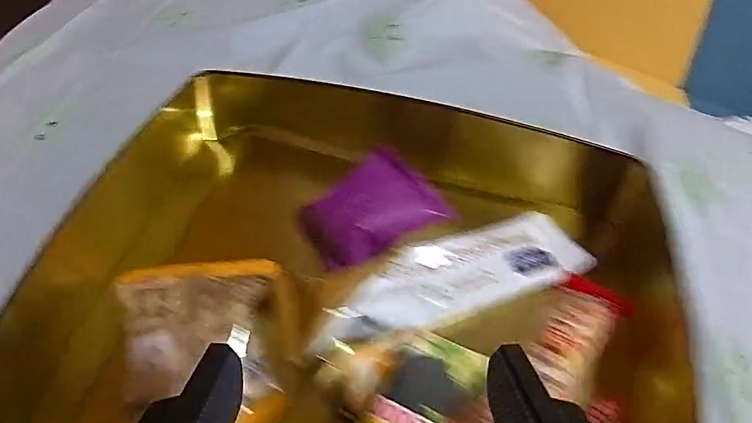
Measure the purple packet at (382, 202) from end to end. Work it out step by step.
Physical span ≈ 6.3 cm
Opposite edges: (314, 245), (423, 177)
Apparent span = sqrt((423 - 314)^2 + (245 - 177)^2) = 128 px
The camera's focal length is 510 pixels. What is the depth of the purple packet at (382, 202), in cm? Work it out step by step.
Distance = focal length * physical span / apparent span = 510 * 6.3 / 128 = 25.1 cm
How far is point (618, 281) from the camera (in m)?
0.263
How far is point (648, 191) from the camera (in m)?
0.251
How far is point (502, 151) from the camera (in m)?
0.285
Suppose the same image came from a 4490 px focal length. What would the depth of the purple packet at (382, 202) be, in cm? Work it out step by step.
Distance = focal length * physical span / apparent span = 4490 * 6.3 / 128 = 221.0 cm
